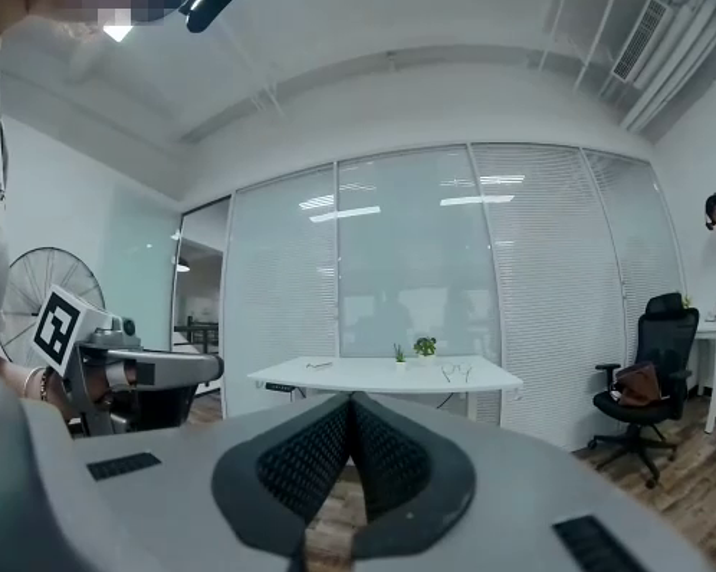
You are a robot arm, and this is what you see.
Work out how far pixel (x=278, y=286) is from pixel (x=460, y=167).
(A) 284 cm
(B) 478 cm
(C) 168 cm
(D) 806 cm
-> (C) 168 cm
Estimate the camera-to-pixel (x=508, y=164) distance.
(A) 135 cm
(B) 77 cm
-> (A) 135 cm
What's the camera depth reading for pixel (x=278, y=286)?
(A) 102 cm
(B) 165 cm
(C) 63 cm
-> (B) 165 cm
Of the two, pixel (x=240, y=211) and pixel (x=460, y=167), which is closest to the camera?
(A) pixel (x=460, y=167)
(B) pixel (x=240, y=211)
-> (A) pixel (x=460, y=167)
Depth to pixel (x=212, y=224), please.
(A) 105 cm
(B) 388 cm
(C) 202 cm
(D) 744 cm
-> (C) 202 cm
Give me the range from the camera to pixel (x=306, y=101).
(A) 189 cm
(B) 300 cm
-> (A) 189 cm
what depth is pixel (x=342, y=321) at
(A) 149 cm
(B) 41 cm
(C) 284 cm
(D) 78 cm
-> (A) 149 cm
